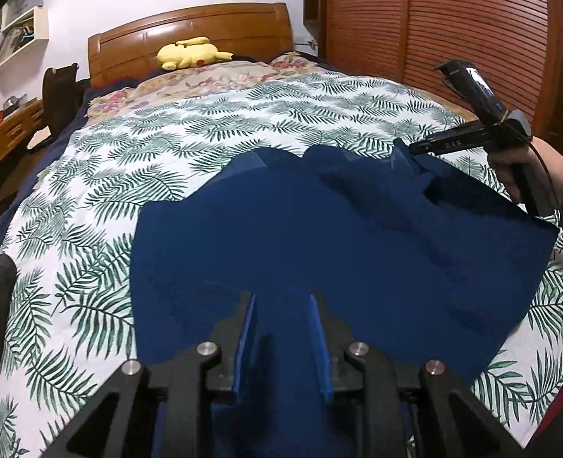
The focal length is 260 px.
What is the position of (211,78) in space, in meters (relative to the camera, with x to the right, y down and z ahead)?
(-0.379, -0.813, 1.163)

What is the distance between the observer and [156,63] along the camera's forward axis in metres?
1.283

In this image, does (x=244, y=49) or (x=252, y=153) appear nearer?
(x=252, y=153)

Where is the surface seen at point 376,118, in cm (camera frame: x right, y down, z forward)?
(24.5, -28.7, 58.4)

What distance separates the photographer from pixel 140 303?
171 millimetres

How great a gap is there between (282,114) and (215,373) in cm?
61.7

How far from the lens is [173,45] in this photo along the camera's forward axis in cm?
118.0

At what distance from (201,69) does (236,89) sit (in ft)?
1.639

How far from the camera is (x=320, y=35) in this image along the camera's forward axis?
4.467 feet

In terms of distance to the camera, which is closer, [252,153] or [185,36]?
[252,153]

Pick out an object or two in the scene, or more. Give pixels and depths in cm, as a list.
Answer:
- yellow plush toy (192,53): 123.0 cm
- palm-leaf bedspread (122,159): 47.3 cm
- wooden headboard (188,30): 126.9 cm

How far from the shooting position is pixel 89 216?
319mm

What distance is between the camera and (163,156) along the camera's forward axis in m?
0.458

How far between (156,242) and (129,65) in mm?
1740

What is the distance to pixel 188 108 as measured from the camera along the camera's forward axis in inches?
28.17

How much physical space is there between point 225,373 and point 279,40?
208.4cm

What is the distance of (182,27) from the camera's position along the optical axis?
1.242 meters

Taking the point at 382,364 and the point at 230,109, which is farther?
the point at 230,109
